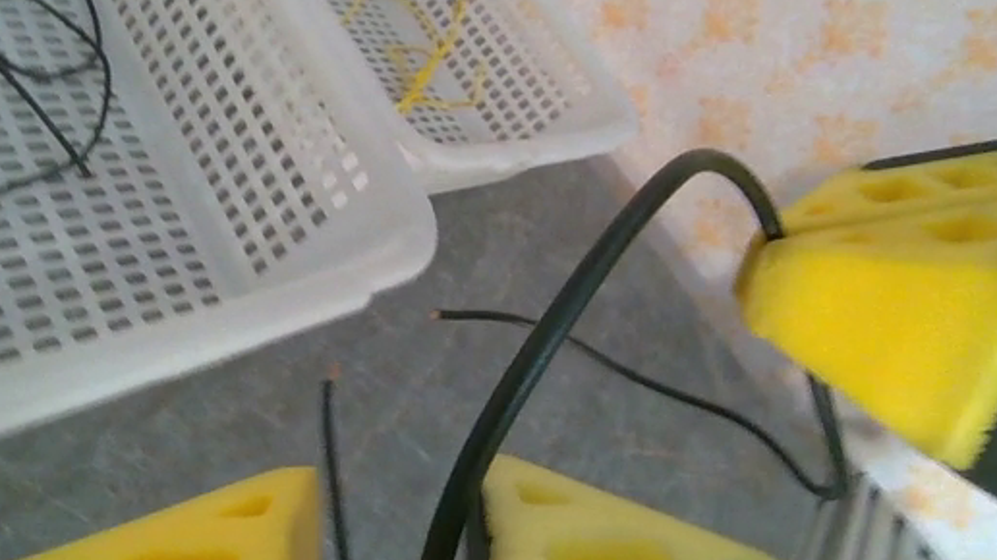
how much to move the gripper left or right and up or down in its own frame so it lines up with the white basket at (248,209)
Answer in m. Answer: 0.072 to the left and 0.085 down
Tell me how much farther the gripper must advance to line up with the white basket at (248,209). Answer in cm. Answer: 26.2
